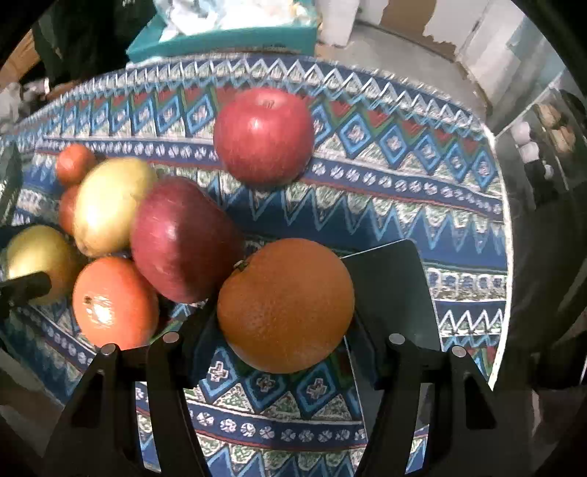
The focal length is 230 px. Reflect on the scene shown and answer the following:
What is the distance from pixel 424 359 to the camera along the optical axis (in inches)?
2.43

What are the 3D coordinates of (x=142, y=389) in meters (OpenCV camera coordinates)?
(-0.108, 0.116, 0.118)

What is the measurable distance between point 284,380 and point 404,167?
0.196 metres

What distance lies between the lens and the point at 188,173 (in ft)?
0.569

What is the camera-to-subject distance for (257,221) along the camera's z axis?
6.58 inches

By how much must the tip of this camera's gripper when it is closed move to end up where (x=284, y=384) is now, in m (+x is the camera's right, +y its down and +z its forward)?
(-0.001, 0.066, 0.005)

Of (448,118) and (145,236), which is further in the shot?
(448,118)

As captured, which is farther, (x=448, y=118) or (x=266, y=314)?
(x=448, y=118)

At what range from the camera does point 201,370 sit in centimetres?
6.9

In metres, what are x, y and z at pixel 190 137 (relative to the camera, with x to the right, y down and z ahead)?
(-0.084, -0.090, 0.179)

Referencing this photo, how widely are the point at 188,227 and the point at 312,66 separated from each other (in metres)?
0.186

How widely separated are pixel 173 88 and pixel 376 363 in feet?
0.888

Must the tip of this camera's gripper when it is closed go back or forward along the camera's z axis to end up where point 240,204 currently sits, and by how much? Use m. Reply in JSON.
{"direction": "forward", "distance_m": 0.040}

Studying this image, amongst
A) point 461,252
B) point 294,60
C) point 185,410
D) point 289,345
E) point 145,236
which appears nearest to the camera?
point 185,410

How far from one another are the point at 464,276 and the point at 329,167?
14.7 cm

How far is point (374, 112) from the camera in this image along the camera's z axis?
0.575ft

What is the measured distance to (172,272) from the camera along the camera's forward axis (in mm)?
101

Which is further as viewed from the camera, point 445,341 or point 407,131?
point 407,131

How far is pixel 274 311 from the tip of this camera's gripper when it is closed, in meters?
0.055

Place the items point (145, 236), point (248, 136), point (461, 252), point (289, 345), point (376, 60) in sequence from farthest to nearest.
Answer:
1. point (376, 60)
2. point (461, 252)
3. point (248, 136)
4. point (145, 236)
5. point (289, 345)

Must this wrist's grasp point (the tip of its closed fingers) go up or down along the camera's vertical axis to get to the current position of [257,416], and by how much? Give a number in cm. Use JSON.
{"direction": "down", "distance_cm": 9.0}

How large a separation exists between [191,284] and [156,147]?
147mm

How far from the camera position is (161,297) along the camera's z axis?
0.488 ft

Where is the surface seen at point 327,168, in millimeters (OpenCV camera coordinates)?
(35, -56, 175)

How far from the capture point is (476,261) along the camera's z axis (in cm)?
14.0

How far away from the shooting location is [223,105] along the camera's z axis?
7.07 inches

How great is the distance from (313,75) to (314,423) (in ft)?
0.951
